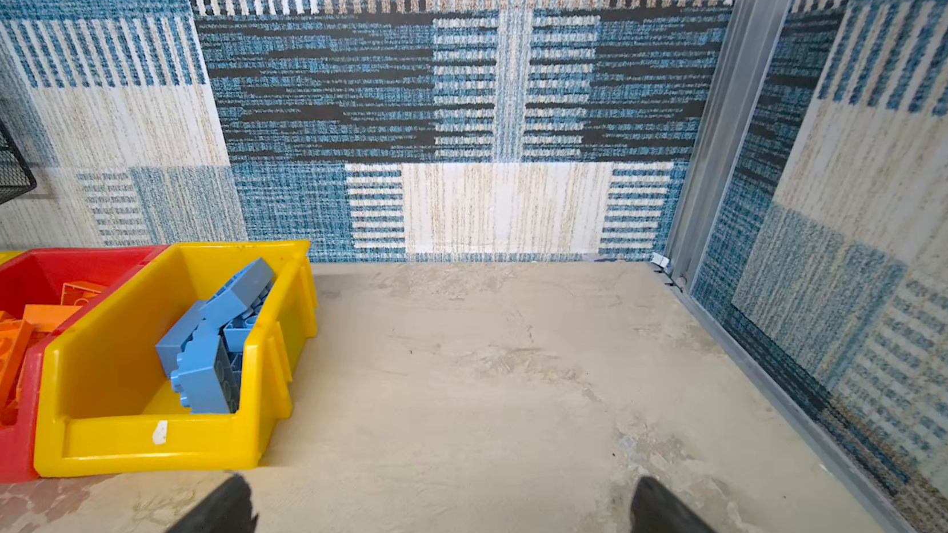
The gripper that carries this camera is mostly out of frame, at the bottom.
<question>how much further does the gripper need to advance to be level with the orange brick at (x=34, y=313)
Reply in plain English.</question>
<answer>Measured along the approach axis, the fingertips are short of the orange brick at (x=34, y=313) by 0.190 m.</answer>
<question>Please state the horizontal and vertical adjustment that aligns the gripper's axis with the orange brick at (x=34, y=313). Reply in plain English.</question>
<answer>The alignment correction needed for the orange brick at (x=34, y=313) in the gripper frame is 0.314 m to the left and 0.060 m down.</answer>
